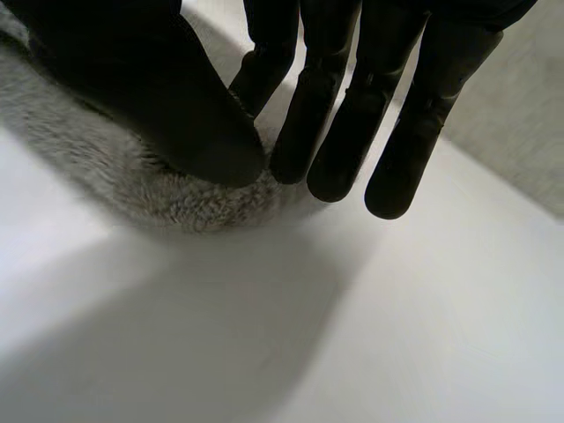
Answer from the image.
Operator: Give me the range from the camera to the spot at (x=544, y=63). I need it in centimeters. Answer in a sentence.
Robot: Along the camera's viewing axis, the spot at (x=544, y=63) is 47.8 centimeters out.
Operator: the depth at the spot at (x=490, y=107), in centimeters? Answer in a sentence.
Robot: Looking through the camera, the spot at (x=490, y=107) is about 52.7 centimeters away.
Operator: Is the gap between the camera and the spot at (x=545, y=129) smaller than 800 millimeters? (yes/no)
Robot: Yes
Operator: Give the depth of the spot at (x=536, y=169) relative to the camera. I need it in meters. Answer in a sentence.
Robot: From where the picture was taken, the spot at (x=536, y=169) is about 0.519 meters away.
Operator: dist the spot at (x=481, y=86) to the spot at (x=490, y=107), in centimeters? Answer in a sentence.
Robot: The spot at (x=481, y=86) and the spot at (x=490, y=107) sit about 3.5 centimeters from each other.
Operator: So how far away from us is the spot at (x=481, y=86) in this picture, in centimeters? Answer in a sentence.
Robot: From the lens, the spot at (x=481, y=86) is about 52.5 centimeters away.
